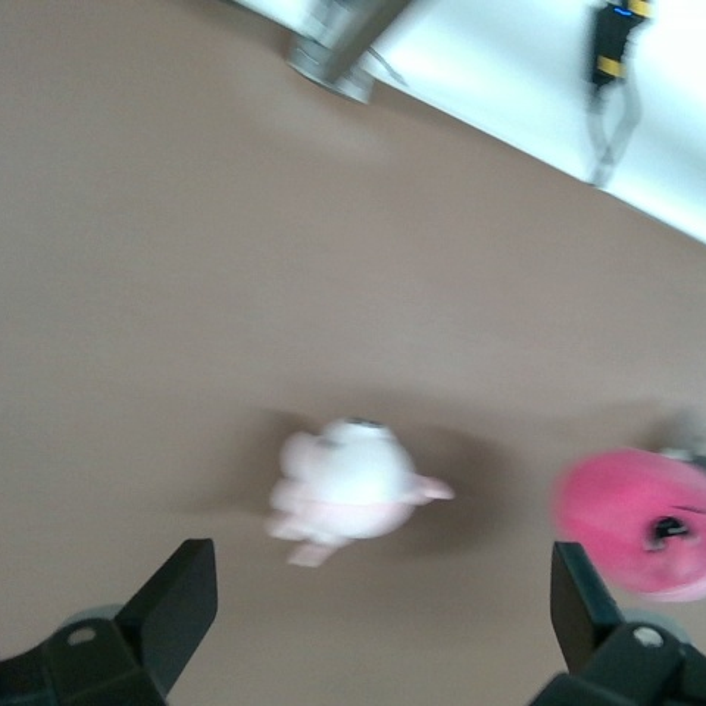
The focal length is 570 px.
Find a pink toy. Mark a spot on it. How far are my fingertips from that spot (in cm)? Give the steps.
Where the fingertips would meet: at (383, 574), depth ≈ 16.4 cm
Pink toy: at (665, 533), depth ≈ 51.7 cm
Forward = object depth − fingertip depth = 51.7 − 16.4 = 35.3 cm
Right of the fingertips ≈ 23.5 cm
Down from the fingertips ≈ 9.6 cm
Straight-line distance = √(forward² + right² + down²) = √(35.3² + 23.5² + 9.6²) = 43.5 cm
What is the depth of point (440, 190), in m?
0.709
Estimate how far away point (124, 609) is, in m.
0.117
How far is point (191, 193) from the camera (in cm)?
58.1
